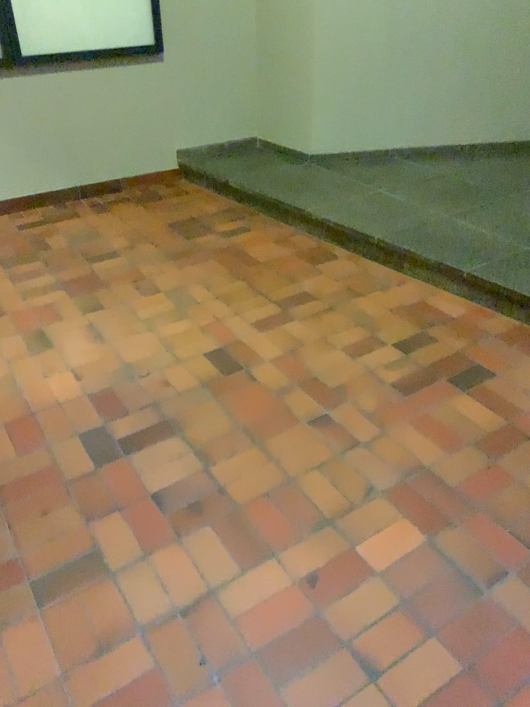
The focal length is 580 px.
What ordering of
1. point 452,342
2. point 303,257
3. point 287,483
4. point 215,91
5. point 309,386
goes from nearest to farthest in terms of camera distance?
1. point 287,483
2. point 309,386
3. point 452,342
4. point 303,257
5. point 215,91

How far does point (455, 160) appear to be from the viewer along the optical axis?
14.0ft

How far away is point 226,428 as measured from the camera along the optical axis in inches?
83.1

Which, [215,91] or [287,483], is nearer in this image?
[287,483]

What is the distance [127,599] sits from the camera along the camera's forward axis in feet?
5.08

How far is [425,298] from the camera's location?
2.90 meters

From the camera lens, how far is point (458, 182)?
390 cm

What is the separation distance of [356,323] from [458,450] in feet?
2.85

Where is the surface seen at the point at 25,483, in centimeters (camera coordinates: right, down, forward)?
(-78, 45, 190)

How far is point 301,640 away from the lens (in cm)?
145

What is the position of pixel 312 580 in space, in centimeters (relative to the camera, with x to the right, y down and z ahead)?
(13, 63, 159)

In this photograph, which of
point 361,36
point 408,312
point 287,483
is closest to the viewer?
point 287,483

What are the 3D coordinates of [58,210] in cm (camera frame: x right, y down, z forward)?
(-139, -91, 394)

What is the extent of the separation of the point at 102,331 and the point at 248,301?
716 mm

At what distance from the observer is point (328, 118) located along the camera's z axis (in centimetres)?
411

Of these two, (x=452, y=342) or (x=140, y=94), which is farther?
(x=140, y=94)

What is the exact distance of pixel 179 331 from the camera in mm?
2656

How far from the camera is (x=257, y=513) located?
1781 millimetres

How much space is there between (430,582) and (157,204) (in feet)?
10.3

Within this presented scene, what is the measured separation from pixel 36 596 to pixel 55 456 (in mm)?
543

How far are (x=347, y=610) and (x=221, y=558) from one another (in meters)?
0.37

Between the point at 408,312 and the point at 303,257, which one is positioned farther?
the point at 303,257

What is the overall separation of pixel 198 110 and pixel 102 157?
81 cm
